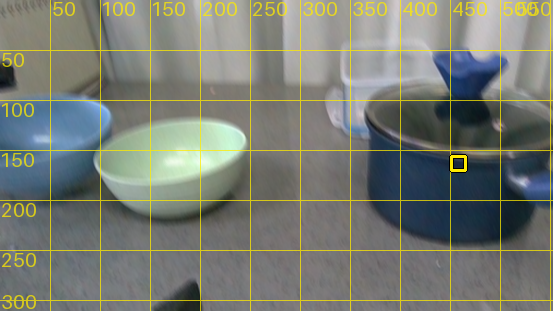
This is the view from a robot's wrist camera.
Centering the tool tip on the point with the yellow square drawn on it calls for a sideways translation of 8.1 cm right.
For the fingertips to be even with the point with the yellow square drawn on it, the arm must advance 21.5 cm.
